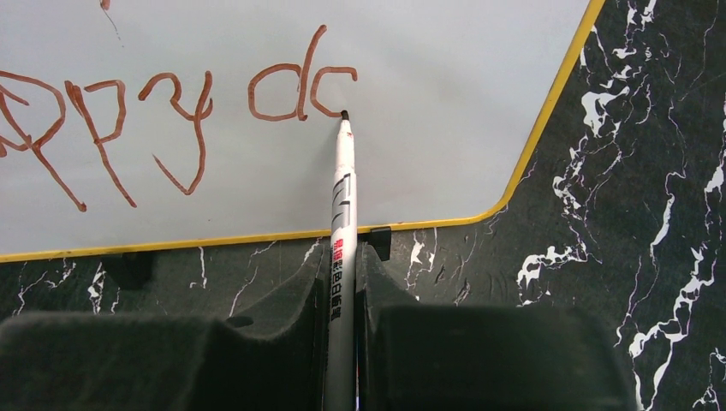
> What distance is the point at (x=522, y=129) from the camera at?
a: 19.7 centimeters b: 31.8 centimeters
a
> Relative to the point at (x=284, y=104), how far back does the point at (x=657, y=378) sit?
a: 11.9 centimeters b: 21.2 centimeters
a
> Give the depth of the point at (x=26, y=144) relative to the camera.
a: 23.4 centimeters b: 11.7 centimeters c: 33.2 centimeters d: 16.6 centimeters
d
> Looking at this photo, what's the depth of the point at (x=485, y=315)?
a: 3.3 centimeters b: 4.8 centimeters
a
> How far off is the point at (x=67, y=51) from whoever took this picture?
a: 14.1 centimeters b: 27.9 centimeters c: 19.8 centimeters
a
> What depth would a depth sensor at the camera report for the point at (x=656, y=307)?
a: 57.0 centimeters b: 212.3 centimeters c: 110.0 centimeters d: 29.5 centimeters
d
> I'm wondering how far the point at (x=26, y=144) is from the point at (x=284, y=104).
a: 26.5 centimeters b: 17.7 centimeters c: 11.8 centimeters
c
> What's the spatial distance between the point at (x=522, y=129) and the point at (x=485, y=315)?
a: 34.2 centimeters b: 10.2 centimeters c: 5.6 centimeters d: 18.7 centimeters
d
